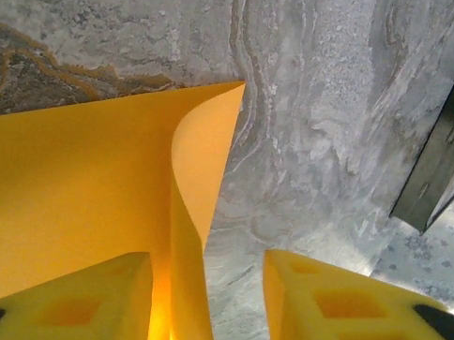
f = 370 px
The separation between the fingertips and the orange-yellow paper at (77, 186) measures 43 mm.
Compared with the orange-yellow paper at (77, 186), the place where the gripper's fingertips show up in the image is lower.
